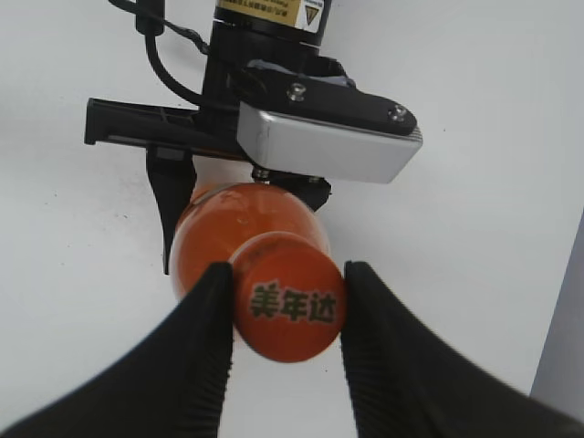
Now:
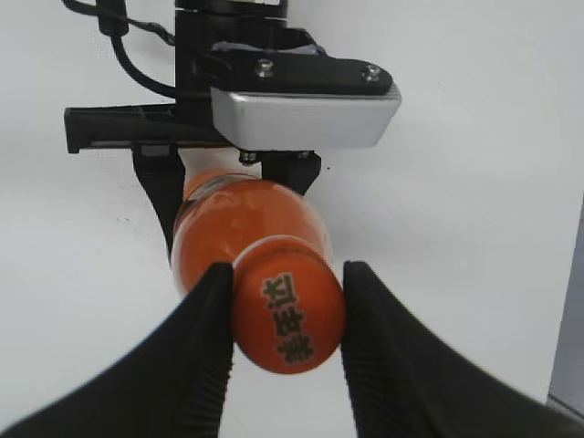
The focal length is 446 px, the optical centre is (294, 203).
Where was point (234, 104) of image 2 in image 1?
[262, 122]
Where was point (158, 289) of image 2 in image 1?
[144, 291]
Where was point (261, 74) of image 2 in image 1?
[292, 97]
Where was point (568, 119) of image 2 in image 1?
[573, 186]
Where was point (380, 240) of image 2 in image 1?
hidden
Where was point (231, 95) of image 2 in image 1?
[260, 113]
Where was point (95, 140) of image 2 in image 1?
[113, 134]
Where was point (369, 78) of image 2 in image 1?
[394, 118]
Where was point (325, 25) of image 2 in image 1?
[352, 57]
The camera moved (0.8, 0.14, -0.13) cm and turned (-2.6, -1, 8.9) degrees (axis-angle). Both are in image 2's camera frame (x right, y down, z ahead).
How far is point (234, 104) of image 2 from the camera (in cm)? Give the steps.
In image 1: (262, 122)
Lens distortion: small
With the camera's turn undone = (262, 122) rotated by (2.6, 1, -8.9) degrees = (256, 107)
Shift in x = 256 - 234 = 22 px
Pixels from centre = 256 - 294 = -38 px
Depth = (focal length × move right - pixels from centre × move ahead) / shift = (446 × 0.8 - (-38) × (-0.13)) / 22 = (356.8 - 4.94) / 22 = 351.86 / 22 = 16.0 cm
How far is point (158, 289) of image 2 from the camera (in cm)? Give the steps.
In image 1: (144, 291)
Lens distortion: small
With the camera's turn undone = (144, 291) rotated by (2.6, 1, -8.9) degrees = (167, 291)
Shift in x = 167 - 158 = 9 px, too small to triangulate
Depth ≈ 33.1 cm
